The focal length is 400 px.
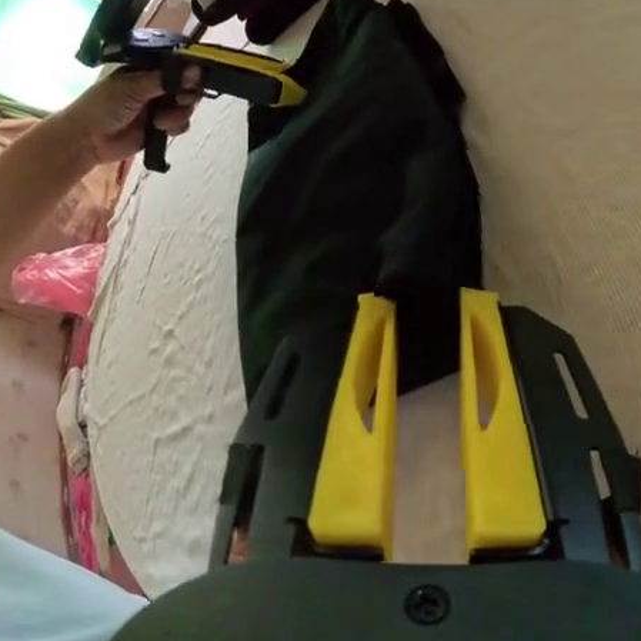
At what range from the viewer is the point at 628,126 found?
116 millimetres

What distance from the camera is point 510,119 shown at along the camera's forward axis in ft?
0.530

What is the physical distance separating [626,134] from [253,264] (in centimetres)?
22.2

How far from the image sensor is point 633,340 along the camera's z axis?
106mm

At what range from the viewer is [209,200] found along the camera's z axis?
440 mm

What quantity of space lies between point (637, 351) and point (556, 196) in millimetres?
72

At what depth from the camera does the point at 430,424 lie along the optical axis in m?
0.165

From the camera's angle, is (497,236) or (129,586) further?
(129,586)

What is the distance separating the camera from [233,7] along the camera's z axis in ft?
1.301

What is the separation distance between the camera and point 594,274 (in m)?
0.121

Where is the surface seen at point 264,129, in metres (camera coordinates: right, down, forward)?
(-0.051, -0.153, 0.307)

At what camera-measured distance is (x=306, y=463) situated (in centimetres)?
7.5

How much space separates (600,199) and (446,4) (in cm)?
20.1

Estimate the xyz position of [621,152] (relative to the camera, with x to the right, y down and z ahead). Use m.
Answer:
(0.115, -0.067, 0.117)

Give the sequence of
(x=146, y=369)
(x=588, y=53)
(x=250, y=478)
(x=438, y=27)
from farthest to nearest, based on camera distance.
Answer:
1. (x=146, y=369)
2. (x=438, y=27)
3. (x=588, y=53)
4. (x=250, y=478)

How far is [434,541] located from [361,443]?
0.112m

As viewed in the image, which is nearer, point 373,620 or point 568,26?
point 373,620

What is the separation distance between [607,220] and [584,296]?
3.1 centimetres

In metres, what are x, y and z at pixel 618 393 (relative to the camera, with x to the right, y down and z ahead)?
(0.098, 0.026, 0.107)

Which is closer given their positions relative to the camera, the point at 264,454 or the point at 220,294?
the point at 264,454

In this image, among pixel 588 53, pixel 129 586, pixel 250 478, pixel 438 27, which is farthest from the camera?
pixel 129 586

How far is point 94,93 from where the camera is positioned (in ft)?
0.862

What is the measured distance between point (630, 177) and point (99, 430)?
0.809 meters
